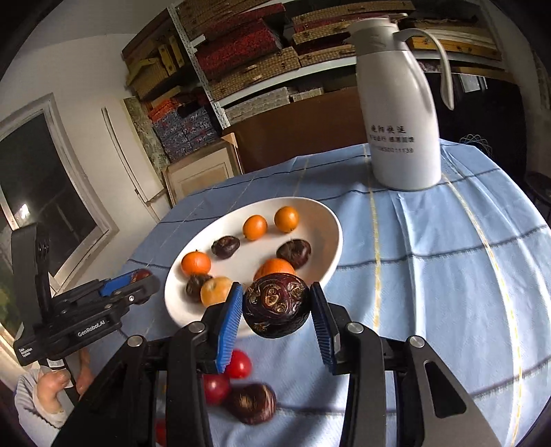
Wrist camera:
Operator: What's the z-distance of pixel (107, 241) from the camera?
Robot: 103.2 cm
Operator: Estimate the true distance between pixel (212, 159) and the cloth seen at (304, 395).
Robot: 129.7 cm
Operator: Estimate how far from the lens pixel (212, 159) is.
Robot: 121.1 cm
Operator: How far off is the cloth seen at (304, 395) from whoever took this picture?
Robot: 14.1 cm
